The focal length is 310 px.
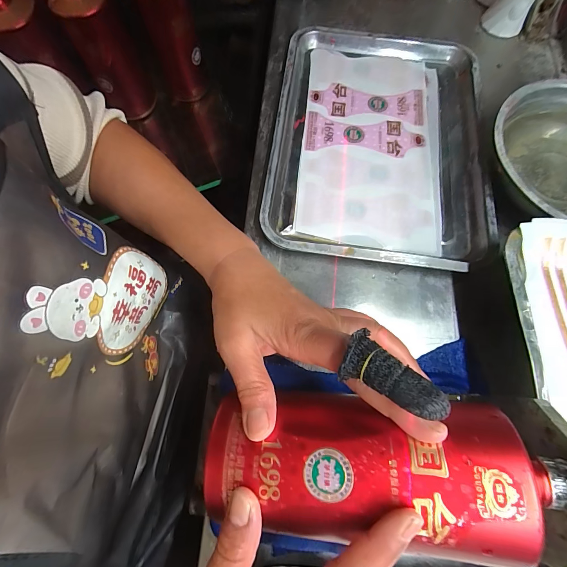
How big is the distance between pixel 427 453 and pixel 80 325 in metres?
0.217

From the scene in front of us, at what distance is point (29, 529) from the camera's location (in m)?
0.147

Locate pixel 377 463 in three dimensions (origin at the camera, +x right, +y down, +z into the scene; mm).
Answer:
(50, 96, 164)

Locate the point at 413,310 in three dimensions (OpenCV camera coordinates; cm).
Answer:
(13.7, 2.8, 32.4)

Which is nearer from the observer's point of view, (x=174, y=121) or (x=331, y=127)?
(x=331, y=127)

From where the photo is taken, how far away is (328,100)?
0.411m

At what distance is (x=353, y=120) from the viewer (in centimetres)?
40.1

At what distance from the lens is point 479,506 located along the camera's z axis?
150 mm

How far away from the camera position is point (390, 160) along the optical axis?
38.5 centimetres

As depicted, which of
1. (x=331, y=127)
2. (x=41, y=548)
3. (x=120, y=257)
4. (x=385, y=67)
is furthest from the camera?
(x=385, y=67)

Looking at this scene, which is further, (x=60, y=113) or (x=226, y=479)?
(x=60, y=113)

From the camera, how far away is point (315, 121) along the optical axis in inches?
15.63

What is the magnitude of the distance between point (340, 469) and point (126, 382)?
17.3 cm

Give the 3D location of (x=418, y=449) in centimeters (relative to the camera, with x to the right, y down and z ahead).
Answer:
(7.3, 8.9, 16.6)

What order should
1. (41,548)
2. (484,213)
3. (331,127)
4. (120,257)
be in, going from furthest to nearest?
(331,127)
(484,213)
(120,257)
(41,548)

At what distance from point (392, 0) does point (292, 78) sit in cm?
23.4

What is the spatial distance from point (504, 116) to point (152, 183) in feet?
1.265

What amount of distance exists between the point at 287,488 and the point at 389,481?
55mm

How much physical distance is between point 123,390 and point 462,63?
0.571 m

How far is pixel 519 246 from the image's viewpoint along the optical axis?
0.283 meters

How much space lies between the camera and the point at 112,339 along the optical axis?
0.229 meters

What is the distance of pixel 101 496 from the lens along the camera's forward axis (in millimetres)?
197

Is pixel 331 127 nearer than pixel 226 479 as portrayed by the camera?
No
